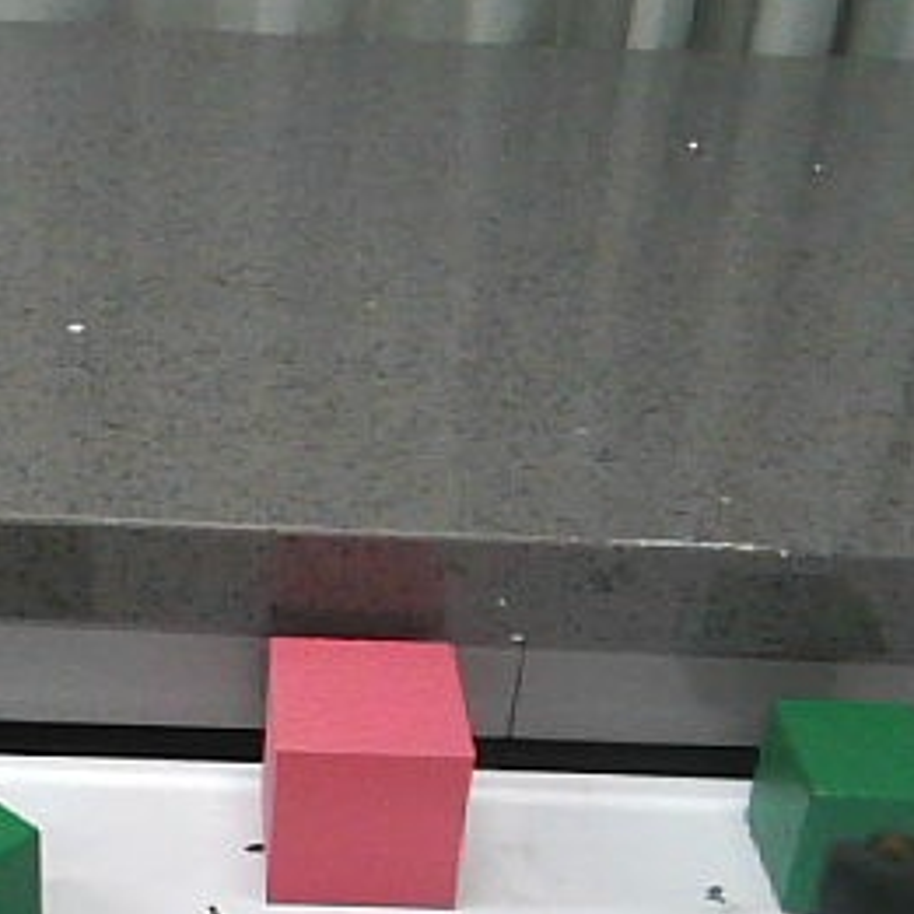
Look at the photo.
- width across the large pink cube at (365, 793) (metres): 0.061
